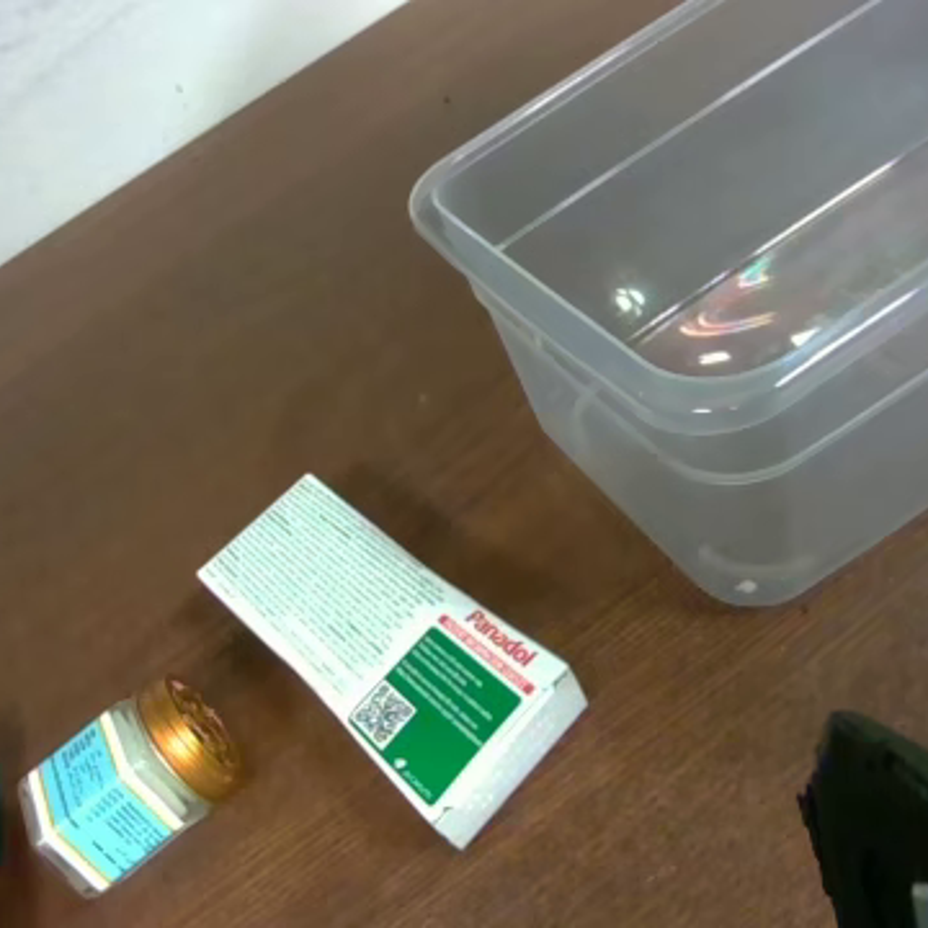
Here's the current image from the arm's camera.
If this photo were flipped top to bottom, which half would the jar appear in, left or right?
left
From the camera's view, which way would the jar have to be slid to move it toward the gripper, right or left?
right
